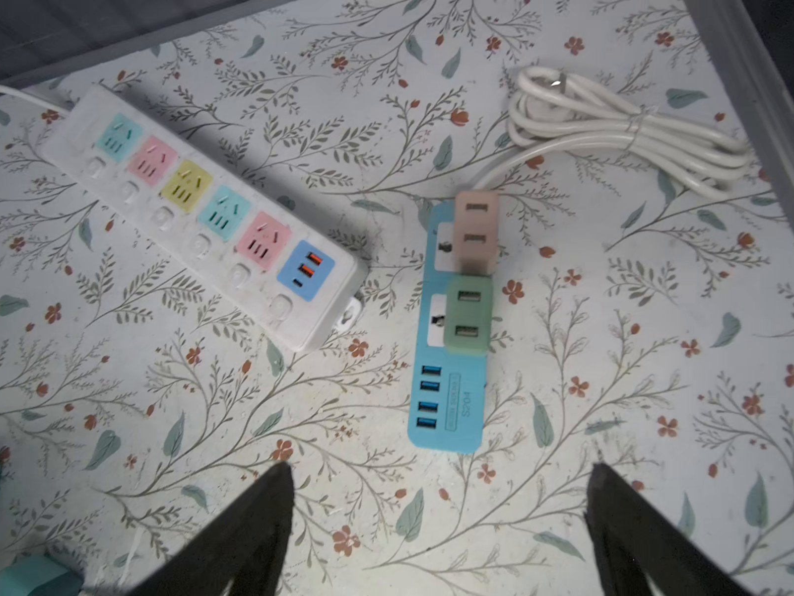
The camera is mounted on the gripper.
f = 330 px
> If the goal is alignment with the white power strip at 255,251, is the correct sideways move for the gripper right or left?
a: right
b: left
b
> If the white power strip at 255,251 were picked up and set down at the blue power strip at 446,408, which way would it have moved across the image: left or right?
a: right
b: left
a
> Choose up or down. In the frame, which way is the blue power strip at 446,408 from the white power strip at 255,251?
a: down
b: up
a
